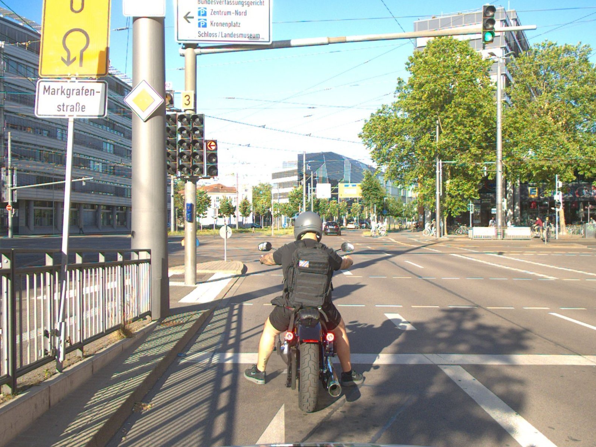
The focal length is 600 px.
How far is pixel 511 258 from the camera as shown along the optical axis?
2523cm

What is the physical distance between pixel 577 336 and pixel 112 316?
614 centimetres

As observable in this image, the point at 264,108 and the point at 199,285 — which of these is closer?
the point at 199,285

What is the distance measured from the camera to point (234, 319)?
369 inches

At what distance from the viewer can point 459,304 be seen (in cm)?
1142

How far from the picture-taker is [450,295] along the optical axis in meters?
12.7

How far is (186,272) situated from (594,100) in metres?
57.3

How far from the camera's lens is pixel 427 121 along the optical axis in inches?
2416

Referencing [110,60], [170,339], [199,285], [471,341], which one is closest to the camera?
[110,60]

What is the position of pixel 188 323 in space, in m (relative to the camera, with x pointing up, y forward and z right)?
(-1.32, 8.33, -1.52)

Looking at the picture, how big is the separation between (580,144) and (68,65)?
2542 inches

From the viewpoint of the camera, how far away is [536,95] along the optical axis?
217ft

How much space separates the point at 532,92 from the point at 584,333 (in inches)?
2517

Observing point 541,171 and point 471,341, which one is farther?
point 541,171

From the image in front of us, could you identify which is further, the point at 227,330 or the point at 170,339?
the point at 227,330

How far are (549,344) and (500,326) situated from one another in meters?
1.27

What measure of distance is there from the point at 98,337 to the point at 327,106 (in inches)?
723

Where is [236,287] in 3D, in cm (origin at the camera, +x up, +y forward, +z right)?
(-139, 1365, -140)

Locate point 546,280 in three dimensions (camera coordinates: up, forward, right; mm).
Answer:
(-1494, 16612, 6879)

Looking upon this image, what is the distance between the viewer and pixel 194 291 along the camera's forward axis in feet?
41.5

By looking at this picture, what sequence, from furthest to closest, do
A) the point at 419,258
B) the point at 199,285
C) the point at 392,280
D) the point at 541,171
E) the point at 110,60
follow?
1. the point at 541,171
2. the point at 419,258
3. the point at 392,280
4. the point at 199,285
5. the point at 110,60

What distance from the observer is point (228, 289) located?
42.9 ft

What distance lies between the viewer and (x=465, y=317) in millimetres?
9864
